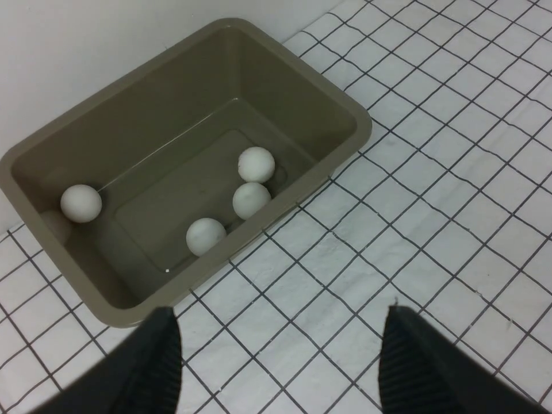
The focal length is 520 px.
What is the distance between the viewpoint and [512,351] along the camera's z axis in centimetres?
46.2

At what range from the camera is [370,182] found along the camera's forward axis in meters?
0.563

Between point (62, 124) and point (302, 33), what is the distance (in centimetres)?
34.3

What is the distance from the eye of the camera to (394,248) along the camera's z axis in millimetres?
520

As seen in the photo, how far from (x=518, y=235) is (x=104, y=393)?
51.7cm

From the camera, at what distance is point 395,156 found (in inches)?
22.83

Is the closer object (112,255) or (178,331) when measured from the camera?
(178,331)

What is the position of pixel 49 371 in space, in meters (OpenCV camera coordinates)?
(-0.208, 0.152, 0.475)

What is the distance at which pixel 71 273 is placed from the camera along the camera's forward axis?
1.398ft

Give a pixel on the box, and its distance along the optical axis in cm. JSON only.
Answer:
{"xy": [157, 92], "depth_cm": 55.3}

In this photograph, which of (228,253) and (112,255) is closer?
(228,253)

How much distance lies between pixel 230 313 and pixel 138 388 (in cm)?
41.6

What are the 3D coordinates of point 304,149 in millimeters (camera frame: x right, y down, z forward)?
(32, -66, 590)

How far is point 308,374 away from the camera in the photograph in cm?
46.1

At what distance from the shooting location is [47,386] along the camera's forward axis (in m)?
0.468

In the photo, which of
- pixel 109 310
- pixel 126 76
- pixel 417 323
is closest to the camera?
pixel 417 323

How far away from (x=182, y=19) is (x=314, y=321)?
1.111ft

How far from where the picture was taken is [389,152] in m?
0.583
